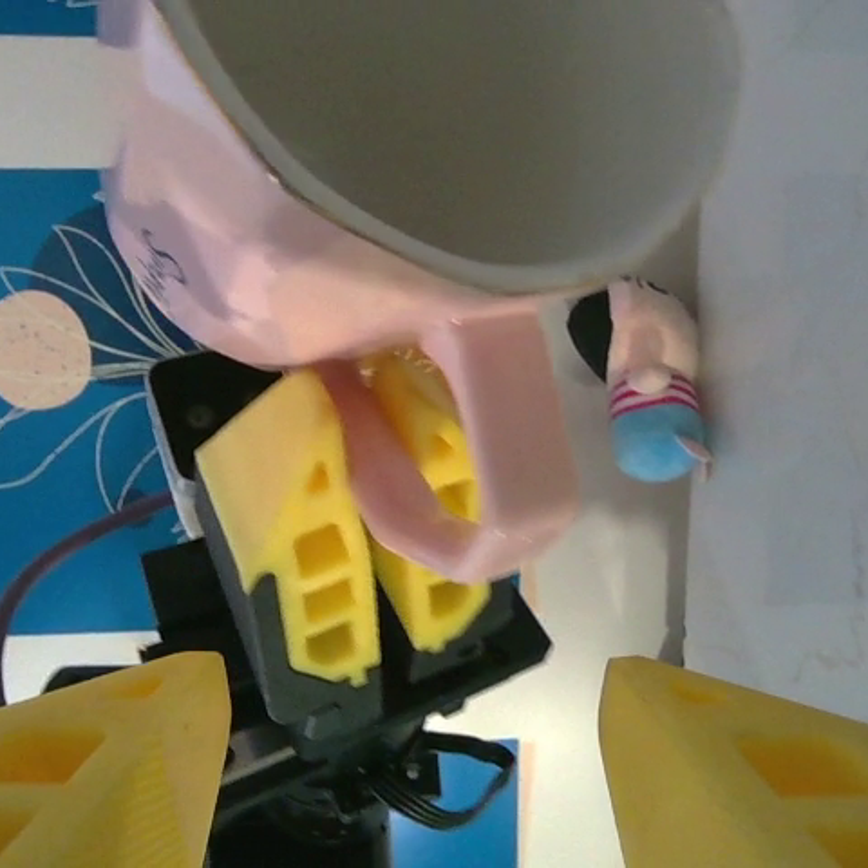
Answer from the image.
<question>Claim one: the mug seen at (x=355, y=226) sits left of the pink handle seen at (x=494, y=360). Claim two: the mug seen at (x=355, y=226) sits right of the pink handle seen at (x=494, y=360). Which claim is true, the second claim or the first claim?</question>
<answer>The first claim.</answer>
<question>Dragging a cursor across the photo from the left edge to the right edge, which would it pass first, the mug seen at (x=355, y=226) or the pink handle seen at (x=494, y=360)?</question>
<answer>The mug.</answer>
